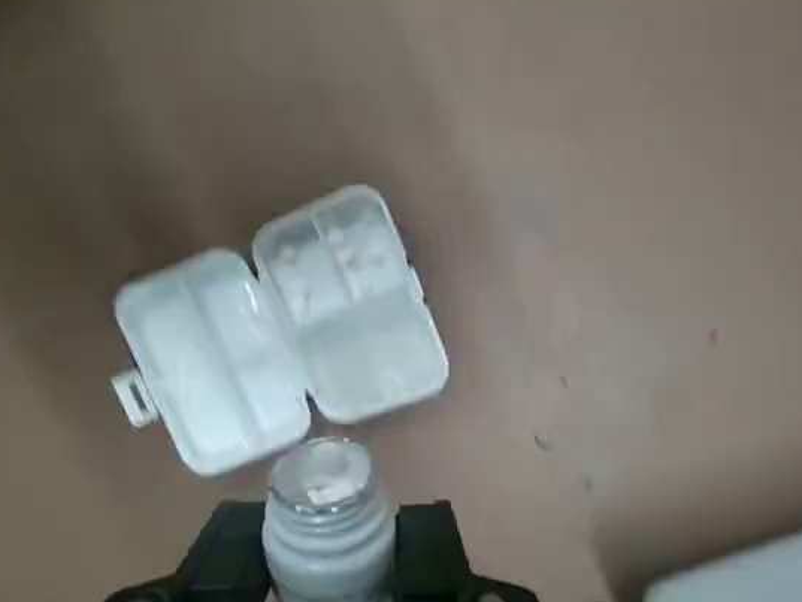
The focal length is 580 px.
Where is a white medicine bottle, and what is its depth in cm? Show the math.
Pixel: (326, 572)
Opposite edges: (265, 555), (393, 555)
Span in pixels = 393 - 265 = 128 px
Physical span ≈ 2.7 cm
Distance from the camera = focal length · physical span / span in pixels = 580 · 2.7 / 128 = 12.2 cm
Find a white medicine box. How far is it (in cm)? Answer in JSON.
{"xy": [286, 330], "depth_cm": 30.4}
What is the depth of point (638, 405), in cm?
30.8
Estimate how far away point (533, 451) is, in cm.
31.9
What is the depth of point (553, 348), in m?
0.307
